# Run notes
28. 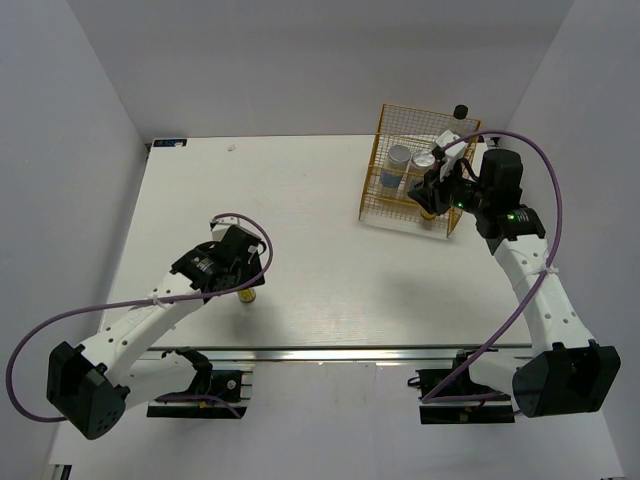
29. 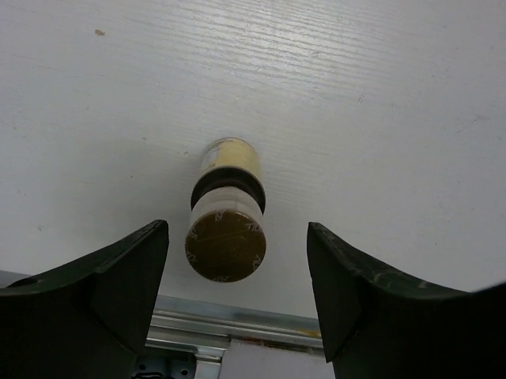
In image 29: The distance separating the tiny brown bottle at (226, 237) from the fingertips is 4 centimetres.
